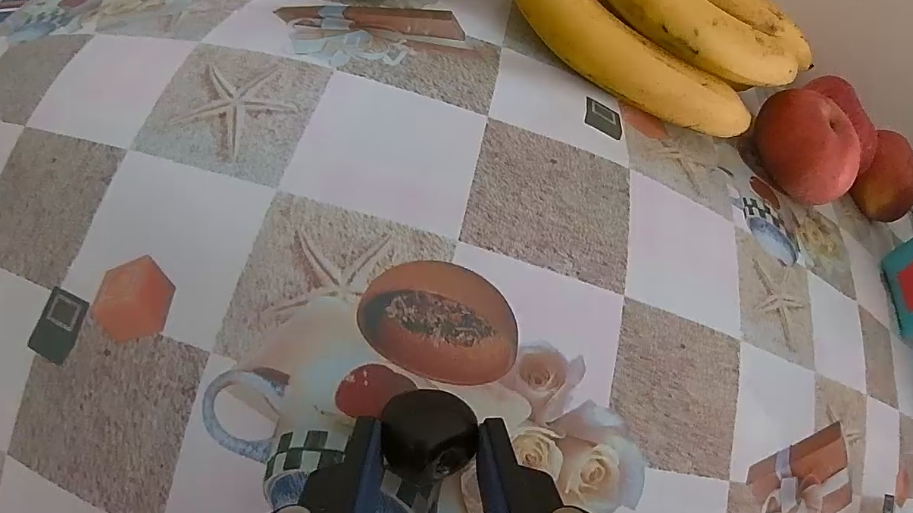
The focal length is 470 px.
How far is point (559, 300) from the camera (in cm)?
16.2
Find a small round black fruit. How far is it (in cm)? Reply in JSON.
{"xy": [430, 431], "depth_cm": 11.8}
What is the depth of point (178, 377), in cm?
13.1
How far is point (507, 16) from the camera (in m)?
0.221
